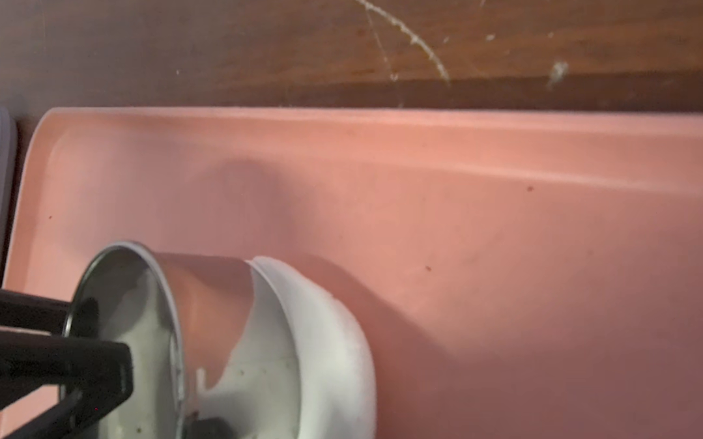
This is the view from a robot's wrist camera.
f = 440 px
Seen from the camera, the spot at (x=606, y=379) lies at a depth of 0.082 m.
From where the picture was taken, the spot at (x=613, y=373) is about 0.082 m away.
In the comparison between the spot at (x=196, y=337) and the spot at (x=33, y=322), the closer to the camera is the spot at (x=196, y=337).
